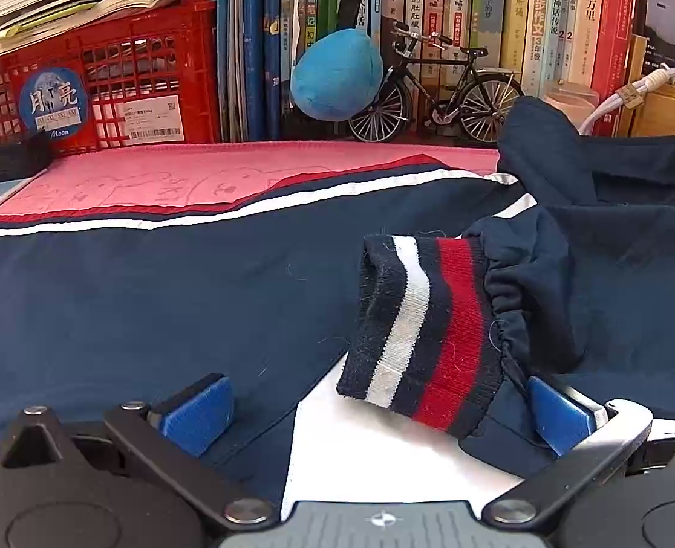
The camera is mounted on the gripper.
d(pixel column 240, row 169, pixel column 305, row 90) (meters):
0.078
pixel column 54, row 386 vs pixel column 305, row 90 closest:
pixel column 54, row 386
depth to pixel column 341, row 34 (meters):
0.314
